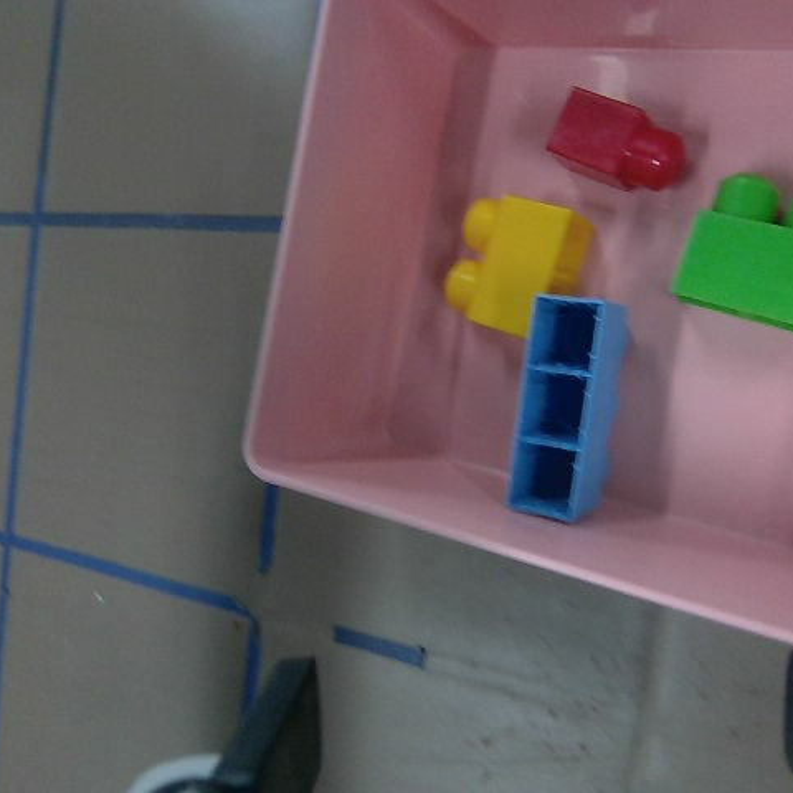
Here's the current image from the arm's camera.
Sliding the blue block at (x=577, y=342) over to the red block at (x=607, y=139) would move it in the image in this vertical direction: up.
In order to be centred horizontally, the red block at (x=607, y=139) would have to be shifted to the left.
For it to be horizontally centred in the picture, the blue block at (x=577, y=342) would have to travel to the left.
